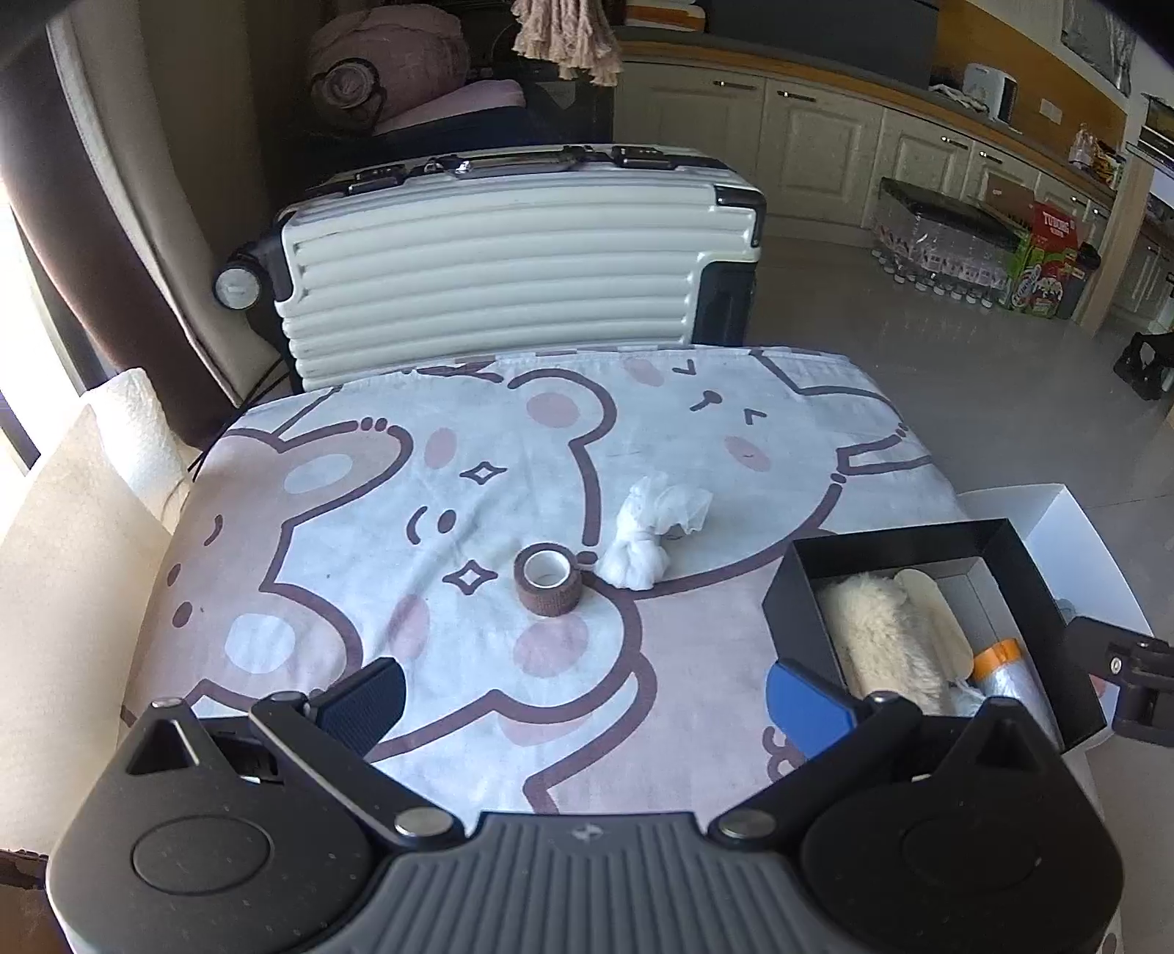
<question>If only the right half of the picture were kept, would the part of the bear-print cloth seen at (353, 514) be cropped out?</question>
<answer>Yes</answer>
<question>Measured horizontally, which side edge of the photo is a shorter distance from the bear-print cloth seen at (353, 514): left or right?</question>
<answer>Left</answer>
